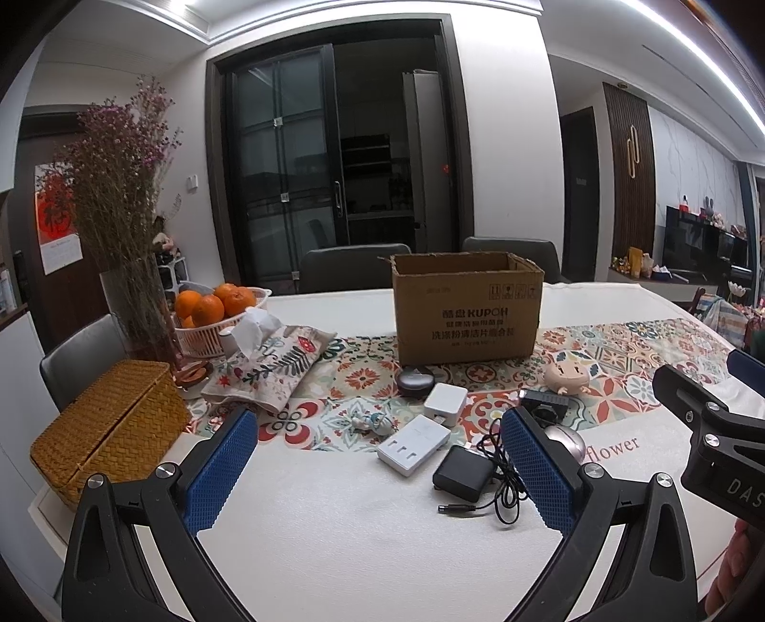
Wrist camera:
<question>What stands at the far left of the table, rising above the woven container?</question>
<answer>A vase of dried flowers</answer>
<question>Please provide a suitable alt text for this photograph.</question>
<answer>Robotic grippers are positioned over a dining table holding a cardboard box, a basket of fruit and assorted small electronics.</answer>
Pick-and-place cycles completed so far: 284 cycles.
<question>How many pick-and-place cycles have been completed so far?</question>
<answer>284 cycles</answer>
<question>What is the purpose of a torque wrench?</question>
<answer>A torque wrench is used to tighten a fastener to a specified torque.</answer>
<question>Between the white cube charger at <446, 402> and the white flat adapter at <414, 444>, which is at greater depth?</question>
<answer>The white cube charger</answer>
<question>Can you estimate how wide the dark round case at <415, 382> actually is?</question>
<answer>About 5.5 centimeters</answer>
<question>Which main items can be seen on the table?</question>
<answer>Cardboard box, fruit basket, tissue pouch, woven container, flower vase, black adapter with cable, small white devices</answer>
